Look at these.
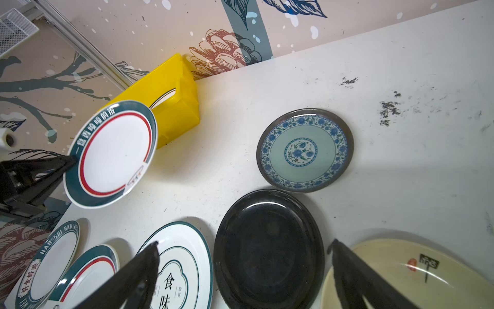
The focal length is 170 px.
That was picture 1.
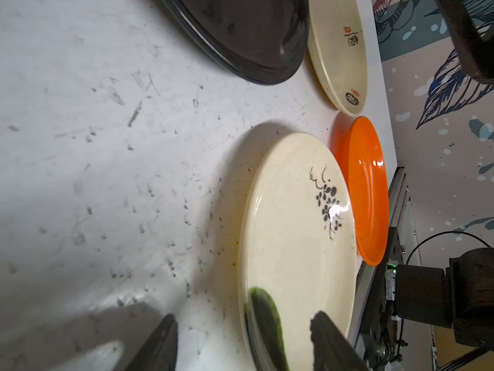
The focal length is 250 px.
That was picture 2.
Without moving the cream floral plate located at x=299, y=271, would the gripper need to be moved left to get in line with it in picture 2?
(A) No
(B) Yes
A
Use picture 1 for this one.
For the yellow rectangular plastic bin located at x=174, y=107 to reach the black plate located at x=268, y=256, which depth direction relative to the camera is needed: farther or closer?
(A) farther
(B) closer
B
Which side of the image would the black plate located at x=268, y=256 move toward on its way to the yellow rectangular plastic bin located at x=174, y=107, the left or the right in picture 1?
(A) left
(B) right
A
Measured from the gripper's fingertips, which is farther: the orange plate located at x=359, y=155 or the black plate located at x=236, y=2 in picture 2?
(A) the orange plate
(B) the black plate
A
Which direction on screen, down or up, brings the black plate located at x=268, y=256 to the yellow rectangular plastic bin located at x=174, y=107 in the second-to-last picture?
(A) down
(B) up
B
